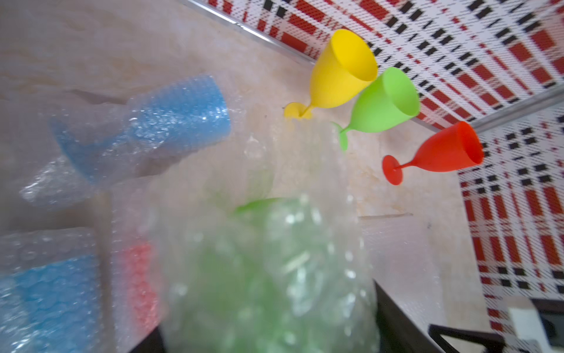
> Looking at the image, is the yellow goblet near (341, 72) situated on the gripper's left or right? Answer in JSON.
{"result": "right"}
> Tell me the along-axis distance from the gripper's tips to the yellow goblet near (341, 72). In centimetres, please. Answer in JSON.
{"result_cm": 23.3}
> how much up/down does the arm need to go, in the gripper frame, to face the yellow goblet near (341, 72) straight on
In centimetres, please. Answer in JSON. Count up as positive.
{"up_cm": 8.2}
